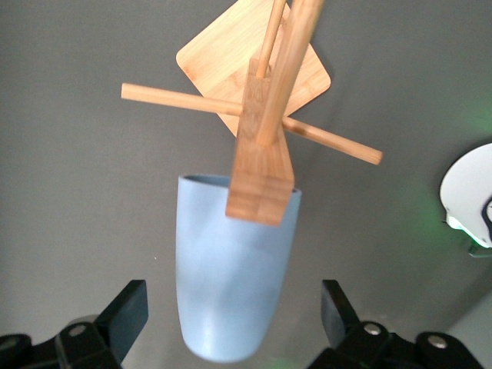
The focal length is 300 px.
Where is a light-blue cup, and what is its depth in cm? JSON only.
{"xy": [231, 260], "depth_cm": 16.1}
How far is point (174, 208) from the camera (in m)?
0.541
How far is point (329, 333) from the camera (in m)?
0.134
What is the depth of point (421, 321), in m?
0.681
